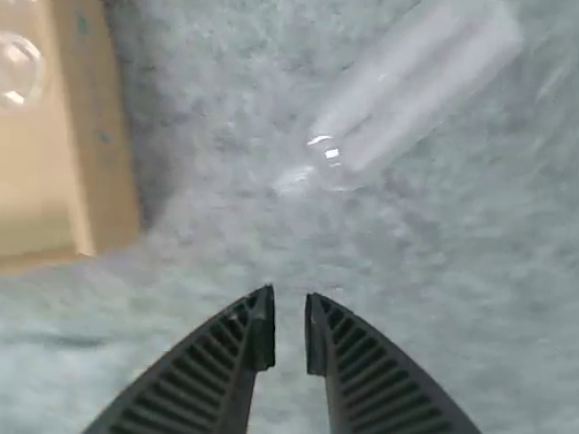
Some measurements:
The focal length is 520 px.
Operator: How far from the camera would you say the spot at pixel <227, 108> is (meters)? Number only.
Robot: 0.252
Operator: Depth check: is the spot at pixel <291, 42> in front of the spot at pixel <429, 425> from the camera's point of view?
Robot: No
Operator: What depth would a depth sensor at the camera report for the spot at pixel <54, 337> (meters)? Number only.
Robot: 0.269
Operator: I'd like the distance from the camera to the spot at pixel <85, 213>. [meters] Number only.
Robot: 0.197
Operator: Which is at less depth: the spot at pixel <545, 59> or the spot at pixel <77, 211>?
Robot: spot at pixel <77, 211>
